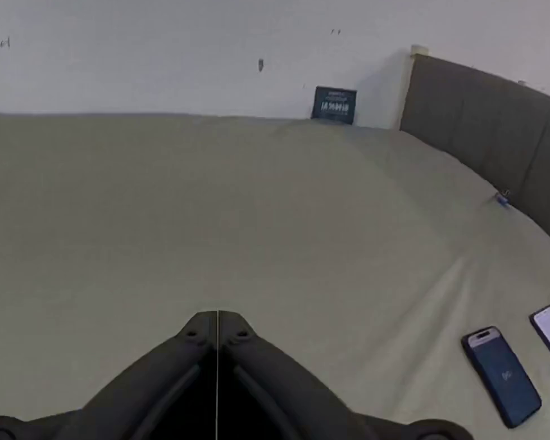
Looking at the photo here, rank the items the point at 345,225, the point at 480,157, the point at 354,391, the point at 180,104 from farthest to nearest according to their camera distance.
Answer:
the point at 180,104
the point at 480,157
the point at 345,225
the point at 354,391

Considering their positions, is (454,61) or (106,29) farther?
(454,61)

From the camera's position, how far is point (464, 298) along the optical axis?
0.436m

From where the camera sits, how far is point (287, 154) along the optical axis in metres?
0.804

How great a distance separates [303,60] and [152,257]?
92.7 centimetres

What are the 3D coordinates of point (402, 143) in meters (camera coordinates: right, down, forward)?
(0.421, -0.234, 0.975)

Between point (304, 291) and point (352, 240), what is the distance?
5.92 inches

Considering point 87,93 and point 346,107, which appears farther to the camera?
point 346,107

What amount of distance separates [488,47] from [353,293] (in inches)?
58.04

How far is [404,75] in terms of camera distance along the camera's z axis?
114.0 centimetres

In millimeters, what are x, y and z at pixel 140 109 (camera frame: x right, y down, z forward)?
(-475, -389, 1017)

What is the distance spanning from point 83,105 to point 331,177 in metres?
0.901

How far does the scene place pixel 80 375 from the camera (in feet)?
0.865

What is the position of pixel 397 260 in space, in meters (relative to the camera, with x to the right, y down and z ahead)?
(0.198, 0.068, 0.497)

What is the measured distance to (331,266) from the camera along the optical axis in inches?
18.60

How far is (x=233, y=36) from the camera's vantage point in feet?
3.124

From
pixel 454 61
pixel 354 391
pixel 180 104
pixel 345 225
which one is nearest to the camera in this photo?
pixel 354 391

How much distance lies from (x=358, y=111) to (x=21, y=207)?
117.7cm

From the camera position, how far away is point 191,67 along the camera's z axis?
3.208 feet

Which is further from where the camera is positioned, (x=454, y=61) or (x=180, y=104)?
(x=454, y=61)

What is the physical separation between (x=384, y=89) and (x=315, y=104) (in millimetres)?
309

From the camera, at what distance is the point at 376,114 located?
4.054 ft

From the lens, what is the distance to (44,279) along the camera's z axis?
0.343m
